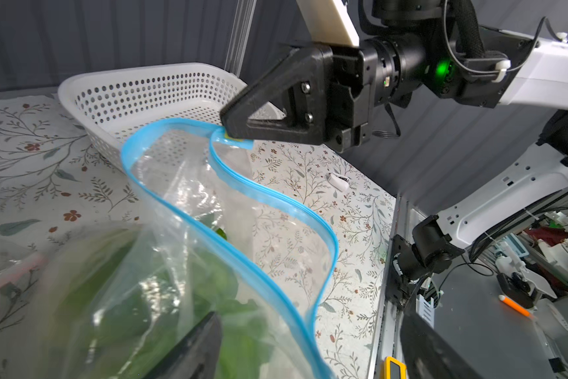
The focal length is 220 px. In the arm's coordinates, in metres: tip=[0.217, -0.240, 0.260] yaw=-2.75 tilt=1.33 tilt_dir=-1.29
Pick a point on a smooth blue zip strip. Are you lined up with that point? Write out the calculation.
Smooth blue zip strip: at (210, 129)
Going straight down, the gripper lands: below the image
Offset right in the image ≈ -0.076 m
Offset up in the image ≈ 0.109 m
Image right, in the arm's axes = (cos(yaw), sin(yaw)) = (cos(-2.75), sin(-2.75)) = (-0.924, -0.382)
Image up, in the arm's axes = (-sin(yaw), cos(yaw)) = (0.382, -0.924)
Move = offset right × image right + offset up × image up = -0.076 × (-0.924, -0.382) + 0.109 × (0.382, -0.924) = (0.112, -0.072) m
Goal = tip + move = (0.217, -0.240) + (0.112, -0.072) = (0.329, -0.312) m
Distance to move = √(0.112² + (-0.072)²) = 0.133 m
Lined up (within 0.02 m)? 0.133 ≥ 0.02, so no
